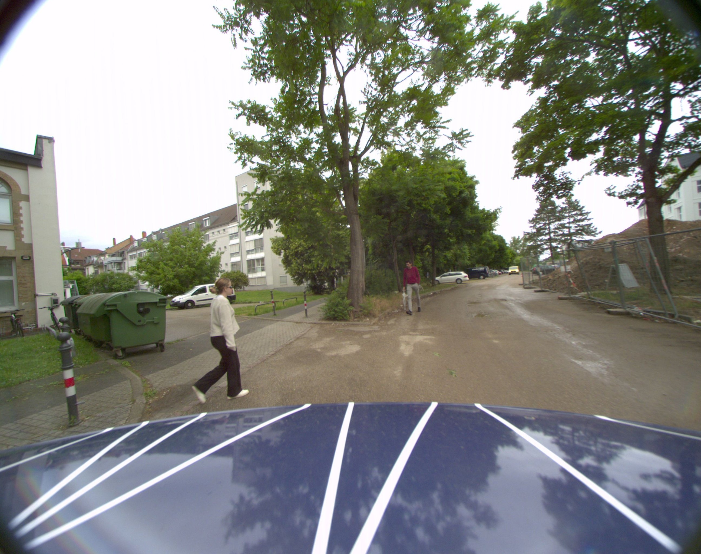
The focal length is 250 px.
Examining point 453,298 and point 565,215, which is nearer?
point 453,298

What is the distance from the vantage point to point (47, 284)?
436 inches

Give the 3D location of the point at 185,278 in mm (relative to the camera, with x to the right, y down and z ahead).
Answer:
(-18104, -119, 26849)

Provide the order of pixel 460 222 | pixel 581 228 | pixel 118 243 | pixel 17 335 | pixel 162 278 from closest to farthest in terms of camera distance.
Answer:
1. pixel 17 335
2. pixel 460 222
3. pixel 162 278
4. pixel 581 228
5. pixel 118 243

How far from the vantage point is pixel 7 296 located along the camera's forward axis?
10.7 m

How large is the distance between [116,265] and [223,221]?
50128 millimetres

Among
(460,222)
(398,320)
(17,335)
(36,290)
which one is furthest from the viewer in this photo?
(460,222)

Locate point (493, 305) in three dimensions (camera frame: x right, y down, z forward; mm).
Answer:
(5958, 1080, 10377)

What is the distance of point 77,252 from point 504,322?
19160 millimetres

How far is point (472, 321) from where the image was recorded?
775cm

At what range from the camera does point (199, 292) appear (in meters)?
21.6

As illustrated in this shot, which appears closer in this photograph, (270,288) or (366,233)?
(366,233)

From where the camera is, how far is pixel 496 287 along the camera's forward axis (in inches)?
722

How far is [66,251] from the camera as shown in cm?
1212

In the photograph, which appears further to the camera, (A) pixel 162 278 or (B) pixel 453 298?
(A) pixel 162 278

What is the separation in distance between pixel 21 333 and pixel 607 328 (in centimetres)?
1940

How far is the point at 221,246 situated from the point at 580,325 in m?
48.9

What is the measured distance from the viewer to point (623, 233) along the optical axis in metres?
17.7

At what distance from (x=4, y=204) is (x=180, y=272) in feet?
48.3

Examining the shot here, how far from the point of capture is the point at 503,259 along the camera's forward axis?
236ft

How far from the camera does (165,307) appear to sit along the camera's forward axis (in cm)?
574

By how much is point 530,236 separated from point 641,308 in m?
65.1

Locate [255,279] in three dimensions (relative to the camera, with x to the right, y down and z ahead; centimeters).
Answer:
(-1581, -1, 4022)
